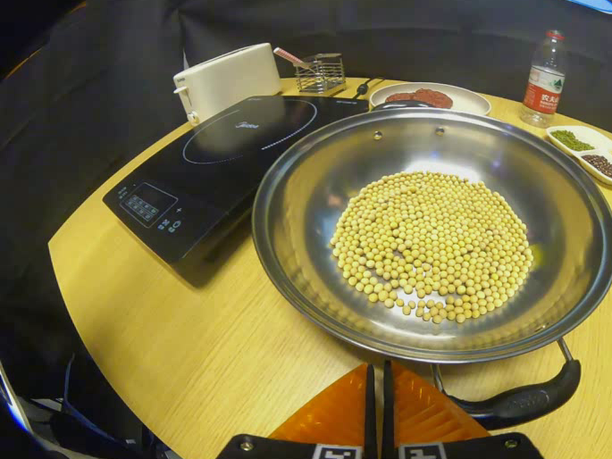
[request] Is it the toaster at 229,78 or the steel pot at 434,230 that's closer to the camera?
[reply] steel pot
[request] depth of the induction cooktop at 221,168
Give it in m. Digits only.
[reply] 0.303
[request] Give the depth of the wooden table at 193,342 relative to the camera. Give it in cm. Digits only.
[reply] 21.1
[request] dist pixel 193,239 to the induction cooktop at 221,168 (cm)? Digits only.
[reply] 11.2
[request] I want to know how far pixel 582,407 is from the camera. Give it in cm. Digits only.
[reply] 8.4
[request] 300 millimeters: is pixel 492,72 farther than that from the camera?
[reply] yes
